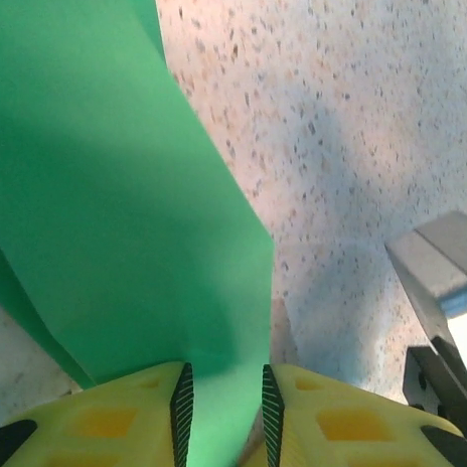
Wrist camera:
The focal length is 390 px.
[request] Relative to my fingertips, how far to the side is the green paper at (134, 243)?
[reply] 0.022 meters left
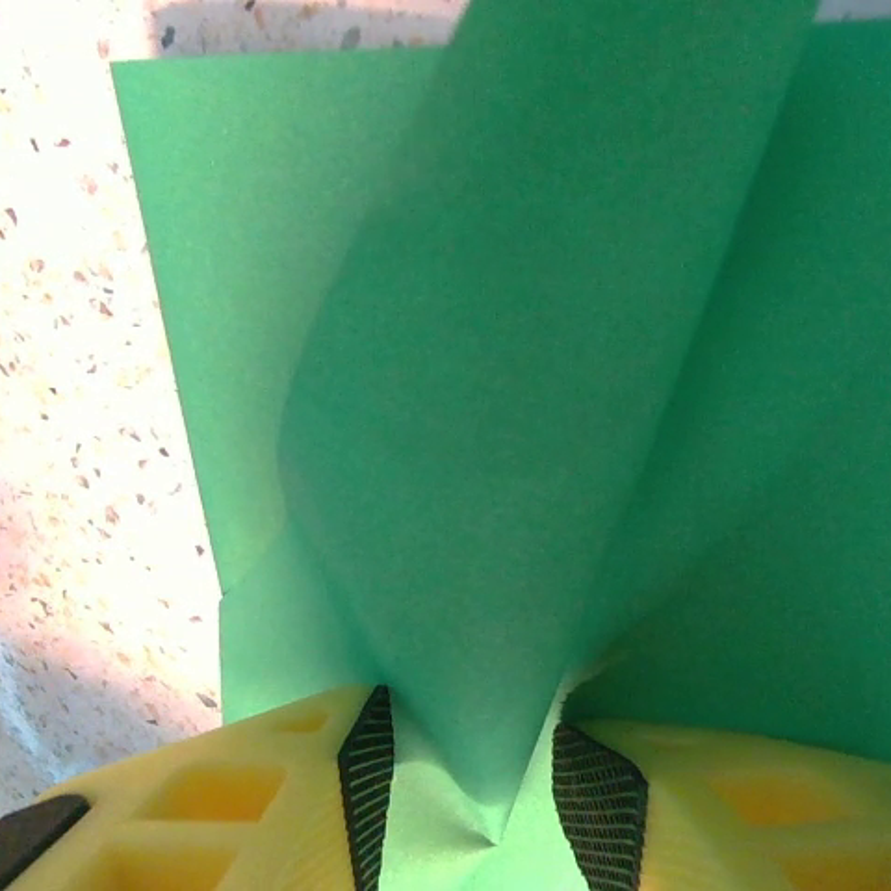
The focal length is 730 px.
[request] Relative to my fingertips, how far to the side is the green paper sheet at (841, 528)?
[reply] 0.030 meters right
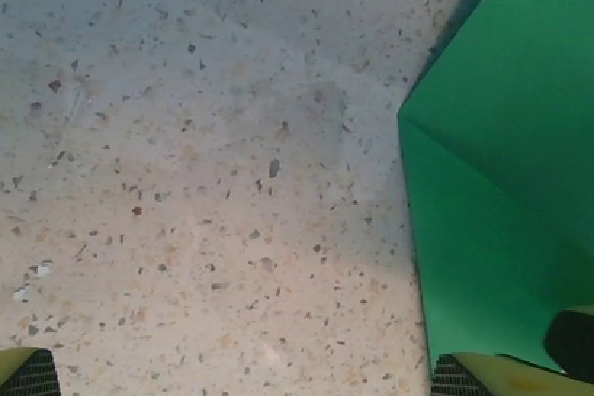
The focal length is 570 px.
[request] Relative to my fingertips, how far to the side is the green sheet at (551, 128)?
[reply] 0.098 meters right
